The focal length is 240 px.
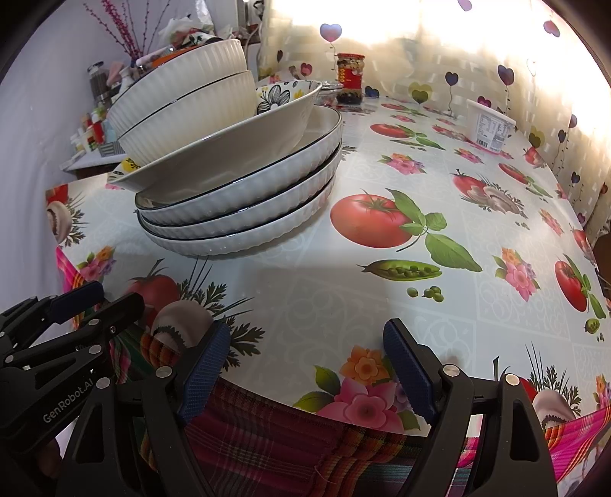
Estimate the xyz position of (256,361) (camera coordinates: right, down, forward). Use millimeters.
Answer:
(-25, 53, 112)

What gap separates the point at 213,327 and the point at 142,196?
0.10 meters

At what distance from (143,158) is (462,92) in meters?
0.77

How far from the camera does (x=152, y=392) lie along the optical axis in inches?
2.16

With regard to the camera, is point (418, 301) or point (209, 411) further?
point (418, 301)

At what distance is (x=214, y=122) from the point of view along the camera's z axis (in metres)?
0.12

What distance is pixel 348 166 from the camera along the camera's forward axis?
241 mm

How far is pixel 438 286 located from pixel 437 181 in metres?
0.15

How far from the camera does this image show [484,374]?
0.313 feet

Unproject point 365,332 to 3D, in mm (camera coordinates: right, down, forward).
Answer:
(33, 40, 121)

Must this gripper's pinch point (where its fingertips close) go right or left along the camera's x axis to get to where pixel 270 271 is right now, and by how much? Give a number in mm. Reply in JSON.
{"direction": "left", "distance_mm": 23}

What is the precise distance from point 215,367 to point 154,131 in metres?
0.14

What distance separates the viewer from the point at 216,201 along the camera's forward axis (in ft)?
0.36

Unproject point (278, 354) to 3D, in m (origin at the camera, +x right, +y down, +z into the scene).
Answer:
(-0.014, 0.049, 0.115)

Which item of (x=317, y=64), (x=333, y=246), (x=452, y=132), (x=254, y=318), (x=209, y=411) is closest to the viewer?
(x=209, y=411)

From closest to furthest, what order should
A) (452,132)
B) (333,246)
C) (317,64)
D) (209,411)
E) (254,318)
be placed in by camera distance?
1. (209,411)
2. (254,318)
3. (333,246)
4. (452,132)
5. (317,64)

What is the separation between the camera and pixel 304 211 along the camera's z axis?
0.15 m

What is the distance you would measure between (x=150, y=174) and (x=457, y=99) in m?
0.77

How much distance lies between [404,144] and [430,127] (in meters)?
0.18

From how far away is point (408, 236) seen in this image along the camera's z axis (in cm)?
16.9

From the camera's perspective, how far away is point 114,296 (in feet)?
0.46

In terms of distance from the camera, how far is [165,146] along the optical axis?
0.382 feet

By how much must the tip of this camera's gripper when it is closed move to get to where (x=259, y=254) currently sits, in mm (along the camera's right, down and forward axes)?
(-32, -40, 31)

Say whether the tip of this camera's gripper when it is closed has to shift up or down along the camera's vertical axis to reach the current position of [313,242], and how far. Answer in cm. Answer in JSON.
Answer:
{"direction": "up", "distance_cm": 4.8}

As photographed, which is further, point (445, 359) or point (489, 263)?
point (489, 263)

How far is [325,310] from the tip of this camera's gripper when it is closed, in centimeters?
1.3

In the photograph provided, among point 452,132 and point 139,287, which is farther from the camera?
point 452,132
